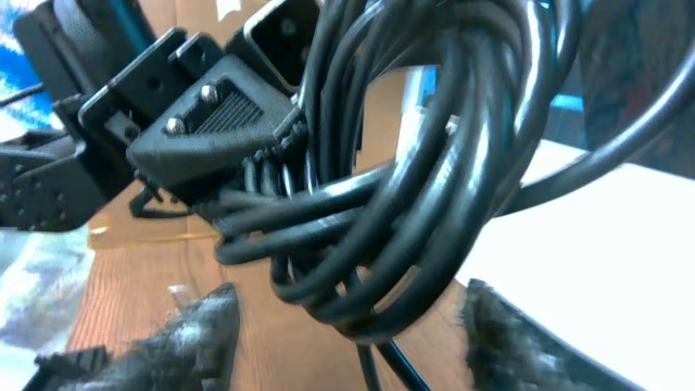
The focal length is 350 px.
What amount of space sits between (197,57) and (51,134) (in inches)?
5.44

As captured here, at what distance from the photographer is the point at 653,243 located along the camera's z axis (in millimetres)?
520

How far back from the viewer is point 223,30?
31.54 inches

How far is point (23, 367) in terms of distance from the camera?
334 mm

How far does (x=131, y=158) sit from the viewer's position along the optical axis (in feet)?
0.47

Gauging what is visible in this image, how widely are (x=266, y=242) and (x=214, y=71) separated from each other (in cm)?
9.6

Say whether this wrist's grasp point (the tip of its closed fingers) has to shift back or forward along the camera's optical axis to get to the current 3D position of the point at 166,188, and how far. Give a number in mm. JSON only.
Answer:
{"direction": "forward", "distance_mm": 57}

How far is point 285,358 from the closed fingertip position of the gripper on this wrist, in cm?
56.7

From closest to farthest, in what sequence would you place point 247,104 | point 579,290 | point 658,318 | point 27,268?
1. point 247,104
2. point 658,318
3. point 579,290
4. point 27,268

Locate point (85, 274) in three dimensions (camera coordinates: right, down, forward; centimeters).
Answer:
(-55.6, 17.3, 75.0)

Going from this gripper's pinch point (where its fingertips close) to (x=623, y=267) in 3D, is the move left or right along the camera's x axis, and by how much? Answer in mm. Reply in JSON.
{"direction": "right", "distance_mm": 444}

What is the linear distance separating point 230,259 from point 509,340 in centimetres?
8.0

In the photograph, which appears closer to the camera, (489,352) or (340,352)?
(489,352)

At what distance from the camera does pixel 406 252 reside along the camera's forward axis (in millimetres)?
85

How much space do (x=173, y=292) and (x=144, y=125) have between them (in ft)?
2.15

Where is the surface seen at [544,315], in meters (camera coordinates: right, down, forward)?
(0.387, 0.235, 0.675)

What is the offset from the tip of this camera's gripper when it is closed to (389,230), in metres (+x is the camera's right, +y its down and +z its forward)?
(0.012, -0.025, -0.006)

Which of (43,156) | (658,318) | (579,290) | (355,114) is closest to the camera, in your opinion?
(355,114)

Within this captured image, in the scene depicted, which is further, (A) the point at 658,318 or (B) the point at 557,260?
(B) the point at 557,260

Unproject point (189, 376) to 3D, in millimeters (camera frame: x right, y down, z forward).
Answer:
(-31, 37, 71)

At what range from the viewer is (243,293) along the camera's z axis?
74.3cm

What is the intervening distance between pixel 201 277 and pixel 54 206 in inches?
24.13

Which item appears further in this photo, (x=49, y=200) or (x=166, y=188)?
(x=49, y=200)

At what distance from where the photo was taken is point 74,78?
20.0cm

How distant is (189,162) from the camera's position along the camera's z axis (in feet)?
0.44

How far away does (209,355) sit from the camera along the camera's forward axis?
0.08 meters

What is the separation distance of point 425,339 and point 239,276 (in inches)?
16.62
